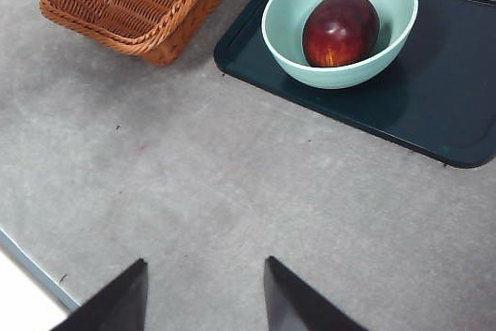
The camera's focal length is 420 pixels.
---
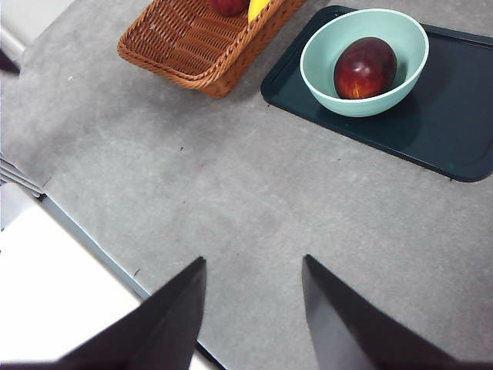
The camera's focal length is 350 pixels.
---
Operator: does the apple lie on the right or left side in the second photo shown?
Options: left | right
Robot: right
